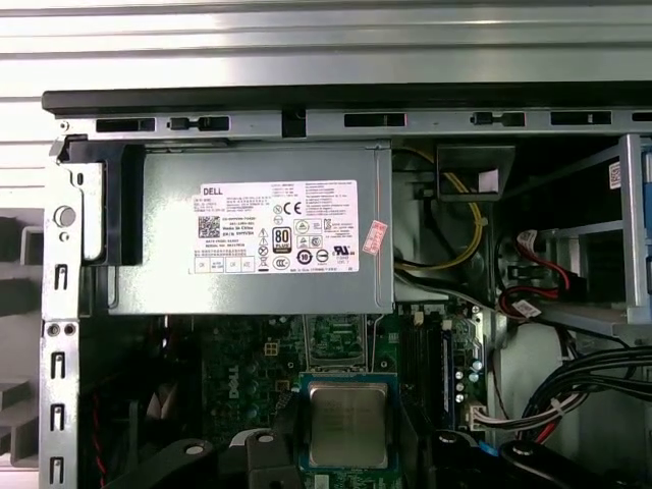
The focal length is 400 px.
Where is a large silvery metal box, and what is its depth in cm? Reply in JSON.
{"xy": [257, 228], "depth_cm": 18.8}
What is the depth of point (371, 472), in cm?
15.0
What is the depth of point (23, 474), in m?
0.323
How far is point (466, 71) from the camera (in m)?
0.350
